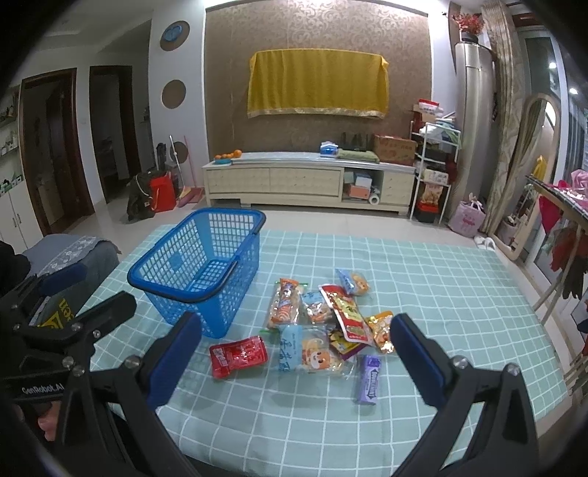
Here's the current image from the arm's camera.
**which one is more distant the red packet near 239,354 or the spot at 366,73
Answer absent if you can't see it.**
the spot at 366,73

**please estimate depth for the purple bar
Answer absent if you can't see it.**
around 27.5cm

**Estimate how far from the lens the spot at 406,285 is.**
around 45.8cm

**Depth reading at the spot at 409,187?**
around 159.1cm

